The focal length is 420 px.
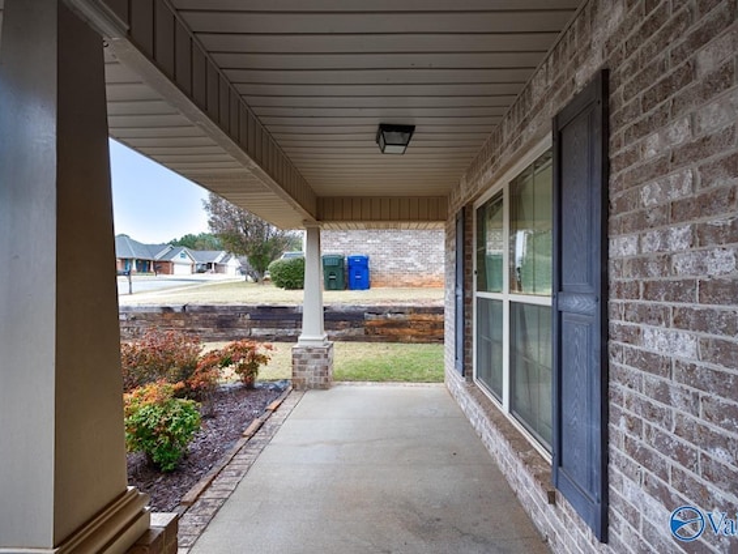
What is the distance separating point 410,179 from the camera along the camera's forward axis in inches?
191

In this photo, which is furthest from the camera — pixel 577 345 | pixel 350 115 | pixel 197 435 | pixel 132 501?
pixel 197 435

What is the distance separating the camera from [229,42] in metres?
2.05

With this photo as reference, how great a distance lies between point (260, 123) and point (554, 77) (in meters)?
1.99

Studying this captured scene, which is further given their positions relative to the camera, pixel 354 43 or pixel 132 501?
pixel 354 43

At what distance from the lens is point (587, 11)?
1.75 metres

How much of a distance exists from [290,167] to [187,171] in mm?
938

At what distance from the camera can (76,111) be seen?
1.26m

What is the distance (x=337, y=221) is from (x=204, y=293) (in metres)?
9.29

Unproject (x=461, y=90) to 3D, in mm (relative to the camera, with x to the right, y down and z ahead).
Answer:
(569, -1136, 2542)

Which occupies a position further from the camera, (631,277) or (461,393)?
(461,393)

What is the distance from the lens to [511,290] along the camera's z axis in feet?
10.8

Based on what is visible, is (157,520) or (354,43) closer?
(157,520)

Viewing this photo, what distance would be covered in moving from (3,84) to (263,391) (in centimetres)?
514

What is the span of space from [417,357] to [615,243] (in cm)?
666

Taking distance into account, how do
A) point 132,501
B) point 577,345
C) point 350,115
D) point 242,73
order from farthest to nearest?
point 350,115
point 242,73
point 577,345
point 132,501

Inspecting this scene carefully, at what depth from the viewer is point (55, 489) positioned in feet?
3.72

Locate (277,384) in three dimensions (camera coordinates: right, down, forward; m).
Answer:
(-1.33, 1.57, 6.20)

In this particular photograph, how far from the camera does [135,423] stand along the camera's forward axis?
3.36 m

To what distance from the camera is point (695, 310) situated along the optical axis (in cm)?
114

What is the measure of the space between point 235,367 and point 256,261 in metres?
13.1

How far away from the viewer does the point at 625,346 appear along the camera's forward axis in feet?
4.90

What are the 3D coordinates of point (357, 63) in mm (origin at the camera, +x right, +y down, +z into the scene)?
(-59, -1131, 2229)
